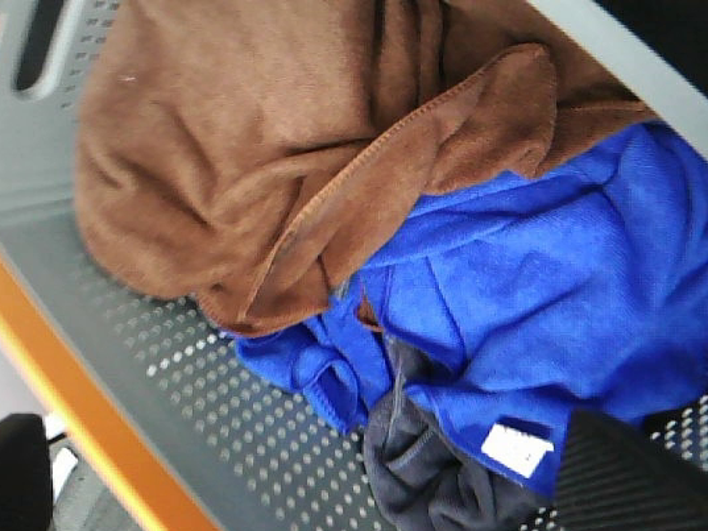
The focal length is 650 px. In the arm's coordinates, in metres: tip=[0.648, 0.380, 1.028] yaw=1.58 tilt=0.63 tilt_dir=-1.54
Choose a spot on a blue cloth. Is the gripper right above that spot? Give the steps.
Blue cloth: pixel (571, 291)
Where the gripper would land: (589, 217)
Offset right in the image: about -0.001 m
Offset up in the image: about -0.035 m
Image right, in the arm's axes = (cos(yaw), sin(yaw)) = (cos(1.58), sin(1.58)) = (-0.009, 1.000)
Image up, in the arm's axes = (-sin(yaw), cos(yaw)) = (-1.000, -0.009)
Move = offset right * image right + offset up * image up = -0.001 * (-0.009, 1.000) + (-0.035) * (-1.000, -0.009) = (0.035, -0.001) m
Goal = tip + move = (0.648, 0.380) + (0.035, -0.001) = (0.683, 0.379) m
Length of the move = sqrt(0.035^2 + (-0.001)^2) = 0.035 m
Lined up (within 0.02 m)? 0.035 >= 0.02, so no
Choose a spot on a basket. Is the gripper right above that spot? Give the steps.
Basket: pixel (85, 343)
Where the gripper would land: (589, 217)
Offset right in the image: about -0.223 m
Offset up in the image: about -0.089 m
Image right, in the arm's axes = (cos(yaw), sin(yaw)) = (cos(1.58), sin(1.58)) = (-0.009, 1.000)
Image up, in the arm's axes = (-sin(yaw), cos(yaw)) = (-1.000, -0.009)
Move = offset right * image right + offset up * image up = -0.223 * (-0.009, 1.000) + (-0.089) * (-1.000, -0.009) = (0.091, -0.222) m
Goal = tip + move = (0.648, 0.380) + (0.091, -0.222) = (0.739, 0.158) m
Length of the move = sqrt(0.091^2 + (-0.222)^2) = 0.240 m
Lined up (within 0.02 m)? 0.240 >= 0.02, so no
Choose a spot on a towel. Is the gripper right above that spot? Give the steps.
Towel: pixel (256, 173)
Where the gripper would land: (589, 217)
Offset right in the image: about -0.160 m
Offset up in the image: about 0.002 m
Image right, in the arm's axes = (cos(yaw), sin(yaw)) = (cos(1.58), sin(1.58)) = (-0.009, 1.000)
Image up, in the arm's axes = (-sin(yaw), cos(yaw)) = (-1.000, -0.009)
Move = offset right * image right + offset up * image up = -0.160 * (-0.009, 1.000) + 0.002 * (-1.000, -0.009) = (-0.001, -0.160) m
Goal = tip + move = (0.648, 0.380) + (-0.001, -0.160) = (0.647, 0.220) m
Length of the move = sqrt((-0.001)^2 + (-0.160)^2) = 0.160 m
Lined up (within 0.02 m)? 0.160 >= 0.02, so no
